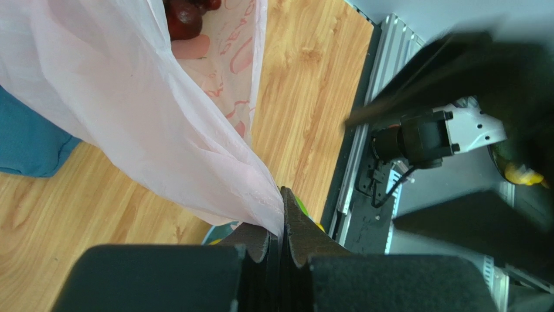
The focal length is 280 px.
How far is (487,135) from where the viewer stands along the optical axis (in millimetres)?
378

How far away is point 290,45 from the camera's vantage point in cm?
47.8

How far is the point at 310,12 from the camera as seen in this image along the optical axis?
508 mm

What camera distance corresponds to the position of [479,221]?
177 mm

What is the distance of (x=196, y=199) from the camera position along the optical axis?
0.397 ft

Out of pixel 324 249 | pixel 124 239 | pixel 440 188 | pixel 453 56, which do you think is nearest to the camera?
pixel 324 249

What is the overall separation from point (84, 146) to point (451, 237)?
0.36 metres

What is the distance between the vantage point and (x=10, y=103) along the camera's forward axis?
267 mm

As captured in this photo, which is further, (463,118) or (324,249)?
(463,118)

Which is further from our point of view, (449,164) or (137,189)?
(449,164)

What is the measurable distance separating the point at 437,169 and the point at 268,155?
0.42m

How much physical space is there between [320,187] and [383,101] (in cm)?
30.8

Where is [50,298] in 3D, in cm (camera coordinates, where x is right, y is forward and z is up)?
(-23.2, 28.9, -14.6)

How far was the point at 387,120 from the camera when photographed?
16.6cm

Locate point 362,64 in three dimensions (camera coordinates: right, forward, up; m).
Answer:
(0.170, 0.557, 0.180)

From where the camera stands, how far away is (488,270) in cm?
67.0

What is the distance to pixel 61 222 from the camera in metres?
0.30

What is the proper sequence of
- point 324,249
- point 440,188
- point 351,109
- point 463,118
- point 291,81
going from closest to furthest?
1. point 324,249
2. point 463,118
3. point 291,81
4. point 351,109
5. point 440,188

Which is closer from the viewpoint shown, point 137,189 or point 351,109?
point 137,189

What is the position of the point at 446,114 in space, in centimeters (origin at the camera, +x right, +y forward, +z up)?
(24.4, 40.1, 5.9)

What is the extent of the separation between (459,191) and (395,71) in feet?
1.06

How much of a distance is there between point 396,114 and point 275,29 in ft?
1.20

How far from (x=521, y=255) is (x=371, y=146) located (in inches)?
15.17
